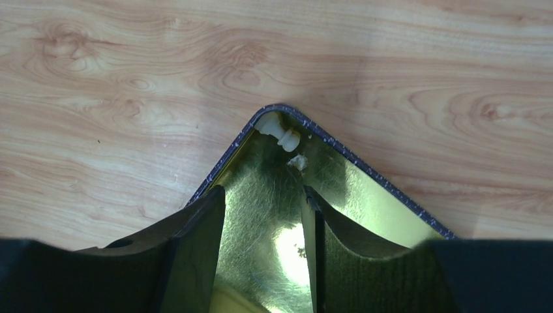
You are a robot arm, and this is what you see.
Operator: The surface at [158, 189] or the surface at [490, 45], farther from camera?
Robot: Of the pair the surface at [158, 189] and the surface at [490, 45], the one farther out is the surface at [158, 189].
Operator: Give me the range from the camera to the surface at [45, 144]. Give it in centimeters.
Robot: The surface at [45, 144] appears at a camera distance of 20.5 cm.
Operator: Straight-line distance, the surface at [467, 148] to the gold tin at [365, 195]? Give it in centimeters.
Robot: Going straight from the surface at [467, 148] to the gold tin at [365, 195] covers 6.9 cm.
Operator: farther from camera: the surface at [15, 192] than the gold tin at [365, 195]? Answer yes or no.
Robot: Yes.
Operator: From the camera, how far is the surface at [467, 148]? Give it in centimeters.
Robot: From the look of it, the surface at [467, 148] is 17.5 cm from the camera.
